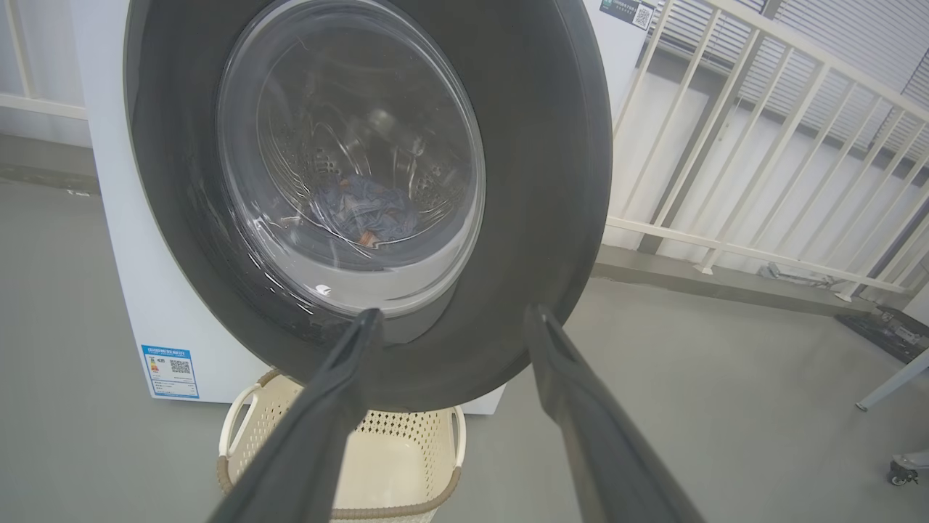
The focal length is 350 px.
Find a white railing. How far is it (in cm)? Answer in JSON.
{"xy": [824, 233], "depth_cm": 171.3}
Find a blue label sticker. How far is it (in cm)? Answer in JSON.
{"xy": [169, 365], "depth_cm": 49.4}
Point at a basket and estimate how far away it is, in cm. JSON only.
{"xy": [401, 462], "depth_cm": 56.4}
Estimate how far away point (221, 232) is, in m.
0.385
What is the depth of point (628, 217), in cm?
153.6
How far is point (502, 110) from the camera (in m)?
0.249
